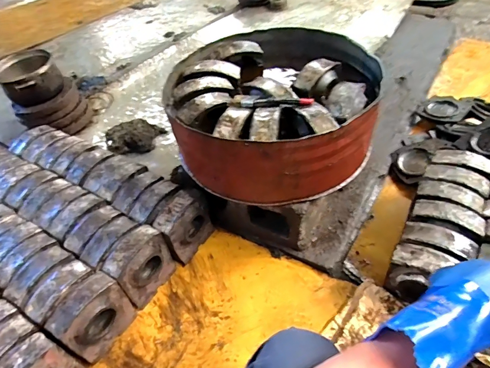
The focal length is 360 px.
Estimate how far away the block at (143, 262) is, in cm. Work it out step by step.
Opposite edges: (109, 275), (158, 230)
Real size ≈ 16.9 cm
Size in the image = sqrt((158 - 109)^2 + (275 - 230)^2) = 67 px
Depth = focal length * real size / size in the image = 360 * 16.9 / 67 = 90.8 cm
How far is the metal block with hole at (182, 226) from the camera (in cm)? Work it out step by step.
Opposite edges: (161, 201), (196, 251)
Real size ≈ 16.9 cm
Size in the image = sqrt((196 - 161)^2 + (251 - 201)^2) = 61 px
Depth = focal length * real size / size in the image = 360 * 16.9 / 61 = 99.7 cm
